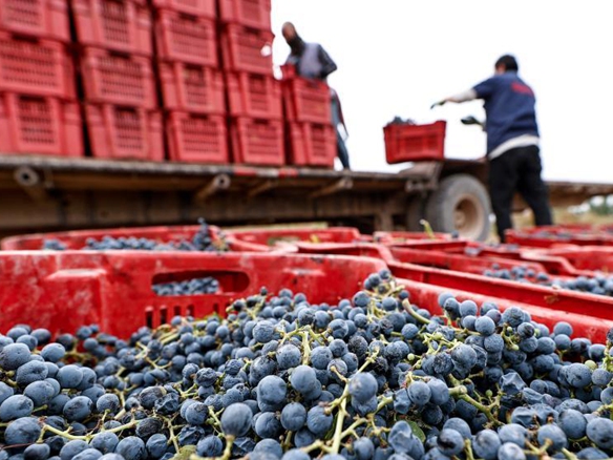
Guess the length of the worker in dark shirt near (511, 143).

5 feet

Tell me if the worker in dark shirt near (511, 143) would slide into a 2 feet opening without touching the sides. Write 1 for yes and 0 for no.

1

